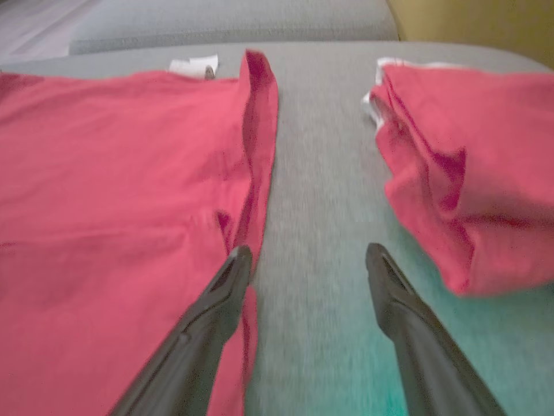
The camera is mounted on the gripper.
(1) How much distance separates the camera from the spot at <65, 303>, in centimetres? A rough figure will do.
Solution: Approx. 12 centimetres
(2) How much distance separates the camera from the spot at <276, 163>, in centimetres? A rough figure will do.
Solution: Approx. 16 centimetres
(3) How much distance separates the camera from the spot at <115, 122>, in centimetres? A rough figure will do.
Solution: Approx. 20 centimetres
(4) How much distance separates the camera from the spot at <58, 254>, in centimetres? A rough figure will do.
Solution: Approx. 14 centimetres
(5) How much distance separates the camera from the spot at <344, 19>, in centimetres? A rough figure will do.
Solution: Approx. 43 centimetres
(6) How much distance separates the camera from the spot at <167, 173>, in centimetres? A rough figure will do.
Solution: Approx. 16 centimetres
